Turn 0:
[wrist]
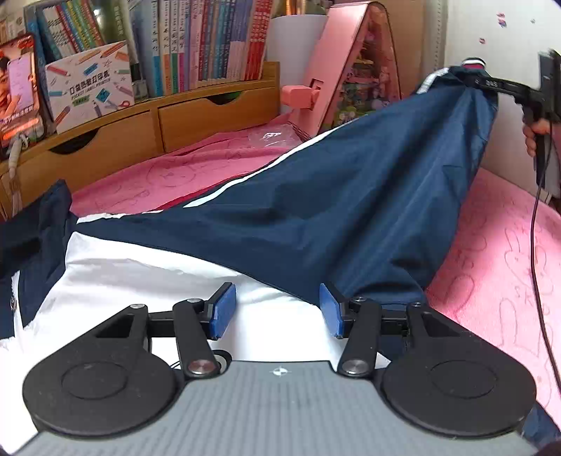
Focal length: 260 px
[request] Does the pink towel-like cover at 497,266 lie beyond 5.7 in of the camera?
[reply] Yes.
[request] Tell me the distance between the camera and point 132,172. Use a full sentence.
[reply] From the viewpoint of this photo, point 132,172 is 11.7 in away.
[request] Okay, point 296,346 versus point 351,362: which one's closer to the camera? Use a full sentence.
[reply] Of point 296,346 and point 351,362, the camera is closer to point 351,362.
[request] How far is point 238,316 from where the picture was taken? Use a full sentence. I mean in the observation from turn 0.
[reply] The z-distance from the camera to point 238,316 is 5.6 in.
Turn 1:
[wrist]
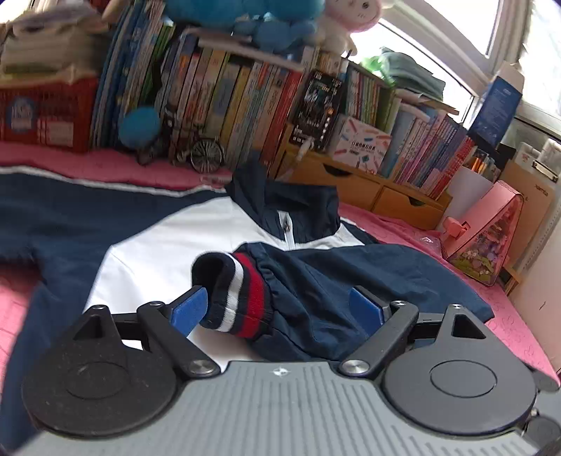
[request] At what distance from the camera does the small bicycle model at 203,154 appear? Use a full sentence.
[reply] The depth of the small bicycle model at 203,154 is 17.8 in.
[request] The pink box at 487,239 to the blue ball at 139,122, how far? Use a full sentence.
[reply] The segment joining the pink box at 487,239 and the blue ball at 139,122 has a length of 29.6 in.
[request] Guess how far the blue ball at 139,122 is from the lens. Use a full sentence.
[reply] The depth at the blue ball at 139,122 is 14.2 in.
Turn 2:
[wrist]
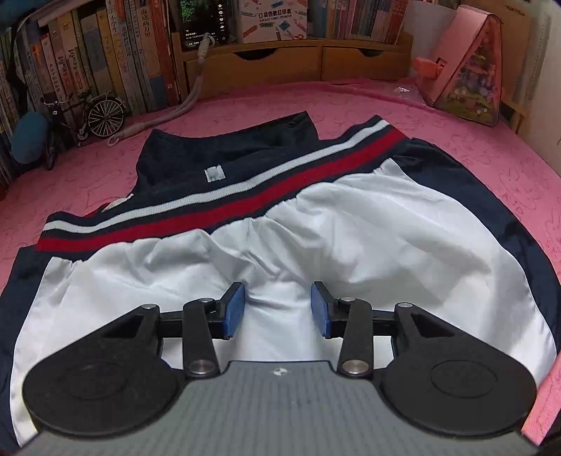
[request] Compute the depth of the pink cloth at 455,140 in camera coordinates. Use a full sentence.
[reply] Measured from the camera, the pink cloth at 455,140 is 12.9 in away.
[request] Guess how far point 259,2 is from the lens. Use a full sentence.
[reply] From where the picture was taken, point 259,2 is about 11.5 in away.
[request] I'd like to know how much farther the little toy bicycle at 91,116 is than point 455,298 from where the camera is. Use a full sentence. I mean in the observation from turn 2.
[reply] The depth offset of the little toy bicycle at 91,116 relative to point 455,298 is 6.9 in.
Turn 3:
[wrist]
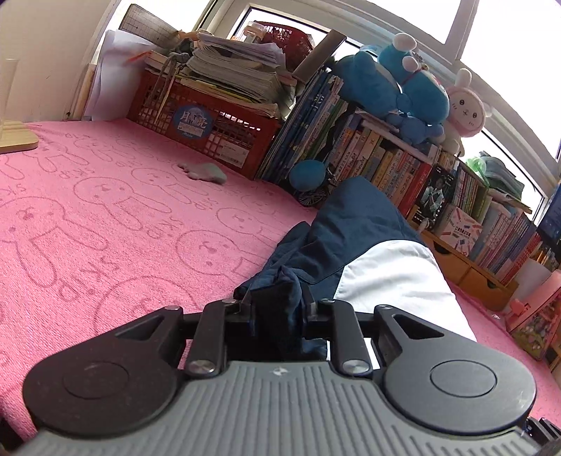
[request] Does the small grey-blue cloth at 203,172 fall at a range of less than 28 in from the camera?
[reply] Yes.
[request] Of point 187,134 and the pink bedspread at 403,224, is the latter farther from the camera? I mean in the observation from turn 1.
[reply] Yes.
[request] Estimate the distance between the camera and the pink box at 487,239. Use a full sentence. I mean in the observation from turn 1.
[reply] Along the camera's viewing axis, the pink box at 487,239 is 18.7 in out.
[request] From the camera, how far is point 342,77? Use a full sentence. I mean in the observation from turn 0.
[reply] The estimated depth of point 342,77 from the camera is 12.2 in.
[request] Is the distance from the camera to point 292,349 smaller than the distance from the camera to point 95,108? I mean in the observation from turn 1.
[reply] Yes.
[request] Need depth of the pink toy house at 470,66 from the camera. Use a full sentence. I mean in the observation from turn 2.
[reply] Looking through the camera, the pink toy house at 470,66 is about 12.6 in away.
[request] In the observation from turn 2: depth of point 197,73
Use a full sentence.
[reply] Measured from the camera, point 197,73 is 12.9 in away.
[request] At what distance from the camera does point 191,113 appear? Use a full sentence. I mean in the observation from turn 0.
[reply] The distance between the lens and point 191,113 is 13.6 in.
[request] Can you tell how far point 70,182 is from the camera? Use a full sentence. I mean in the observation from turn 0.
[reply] Point 70,182 is at a depth of 9.9 in.
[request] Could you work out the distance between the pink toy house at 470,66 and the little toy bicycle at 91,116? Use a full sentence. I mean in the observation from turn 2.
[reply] The segment joining the pink toy house at 470,66 and the little toy bicycle at 91,116 has a length of 25.9 in.
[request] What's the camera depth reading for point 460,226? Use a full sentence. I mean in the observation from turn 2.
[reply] The camera sees point 460,226 at a depth of 5.6 in.
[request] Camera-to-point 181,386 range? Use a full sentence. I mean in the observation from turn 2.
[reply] From where the picture was taken, point 181,386 is about 2.1 in away.
